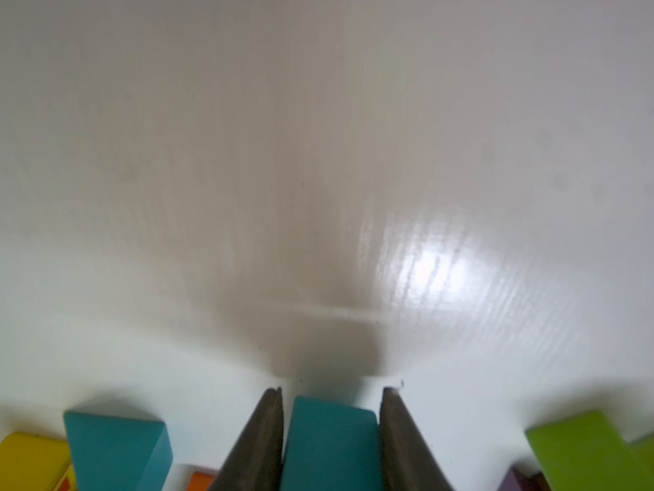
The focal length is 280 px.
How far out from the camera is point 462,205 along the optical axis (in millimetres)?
70

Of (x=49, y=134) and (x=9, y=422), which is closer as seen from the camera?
(x=49, y=134)

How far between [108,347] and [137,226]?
0.166 feet

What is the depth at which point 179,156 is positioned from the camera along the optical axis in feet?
0.22

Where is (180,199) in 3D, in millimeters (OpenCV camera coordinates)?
(-37, -11, 72)

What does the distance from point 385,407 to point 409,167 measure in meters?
0.07

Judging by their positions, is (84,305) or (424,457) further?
(84,305)

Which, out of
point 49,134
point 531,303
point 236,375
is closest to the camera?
point 49,134

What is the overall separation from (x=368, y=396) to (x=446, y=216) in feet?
0.24

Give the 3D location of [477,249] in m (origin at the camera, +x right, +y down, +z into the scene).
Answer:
(0.041, 0.001, 0.077)

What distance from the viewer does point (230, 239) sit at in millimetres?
77

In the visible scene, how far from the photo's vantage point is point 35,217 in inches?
2.96

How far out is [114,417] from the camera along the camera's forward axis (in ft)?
0.39

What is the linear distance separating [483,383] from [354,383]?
0.156 ft

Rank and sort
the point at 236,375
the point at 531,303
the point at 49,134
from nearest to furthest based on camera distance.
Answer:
the point at 49,134 < the point at 531,303 < the point at 236,375

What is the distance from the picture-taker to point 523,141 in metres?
0.06

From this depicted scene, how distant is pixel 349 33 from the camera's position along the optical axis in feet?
0.18

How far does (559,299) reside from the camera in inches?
3.32

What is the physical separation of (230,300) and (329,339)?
0.03 m

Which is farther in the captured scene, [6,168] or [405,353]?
[405,353]

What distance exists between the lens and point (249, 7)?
5.3cm

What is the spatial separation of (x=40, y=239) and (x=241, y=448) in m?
0.07

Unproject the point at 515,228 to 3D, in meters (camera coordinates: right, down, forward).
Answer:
(0.049, -0.004, 0.073)
